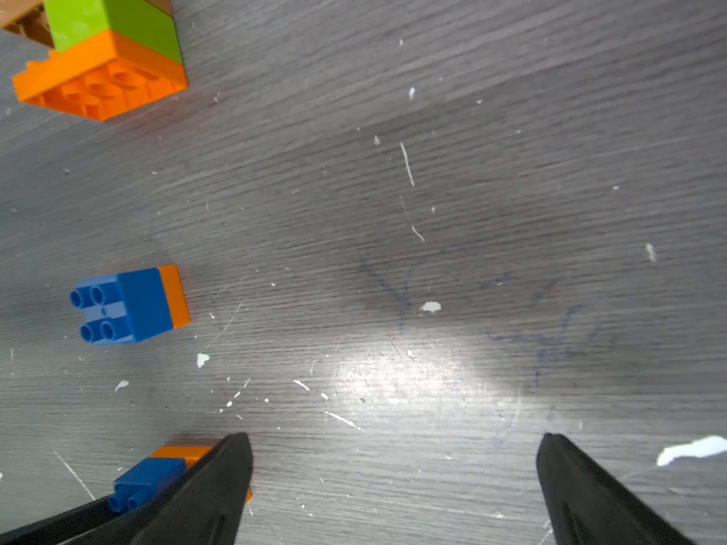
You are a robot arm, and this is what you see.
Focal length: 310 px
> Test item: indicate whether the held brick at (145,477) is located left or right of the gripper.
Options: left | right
left
